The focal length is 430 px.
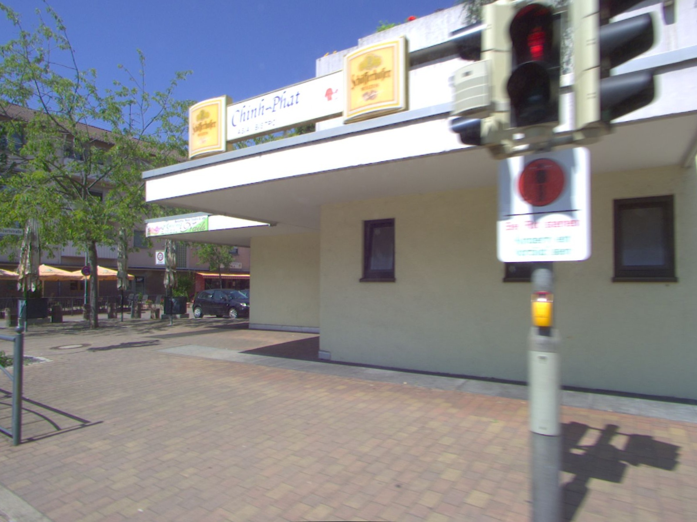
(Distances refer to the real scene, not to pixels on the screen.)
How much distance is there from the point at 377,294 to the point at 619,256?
11.2 feet

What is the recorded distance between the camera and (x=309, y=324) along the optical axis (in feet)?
38.1

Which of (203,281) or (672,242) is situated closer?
(672,242)

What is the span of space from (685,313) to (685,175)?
1549 mm

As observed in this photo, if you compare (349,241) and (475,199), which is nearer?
(475,199)

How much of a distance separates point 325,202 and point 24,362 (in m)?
5.78

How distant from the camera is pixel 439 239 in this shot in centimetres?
659

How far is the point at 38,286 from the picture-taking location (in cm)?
1278

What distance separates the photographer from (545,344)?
18.7 feet

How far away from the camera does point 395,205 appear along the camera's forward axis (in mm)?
7002

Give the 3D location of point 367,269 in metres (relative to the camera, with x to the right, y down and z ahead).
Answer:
(0.32, 0.13, 7.33)

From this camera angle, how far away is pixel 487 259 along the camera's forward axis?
244 inches

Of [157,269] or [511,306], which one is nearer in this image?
[511,306]

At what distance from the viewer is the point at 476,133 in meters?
2.54

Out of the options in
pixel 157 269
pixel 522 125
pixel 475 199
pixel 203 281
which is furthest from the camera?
pixel 203 281

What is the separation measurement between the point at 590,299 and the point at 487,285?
1294 millimetres

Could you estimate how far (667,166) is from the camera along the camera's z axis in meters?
5.14

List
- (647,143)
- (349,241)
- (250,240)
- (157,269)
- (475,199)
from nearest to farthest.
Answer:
(647,143) < (475,199) < (349,241) < (250,240) < (157,269)

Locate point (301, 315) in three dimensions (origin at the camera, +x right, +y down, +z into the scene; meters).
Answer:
(-1.30, 1.45, 11.78)

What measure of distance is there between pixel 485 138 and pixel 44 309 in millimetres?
17360

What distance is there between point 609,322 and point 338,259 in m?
4.12

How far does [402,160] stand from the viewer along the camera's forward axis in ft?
15.4

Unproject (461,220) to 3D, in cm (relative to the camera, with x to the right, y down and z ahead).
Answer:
(168, -58, 642)
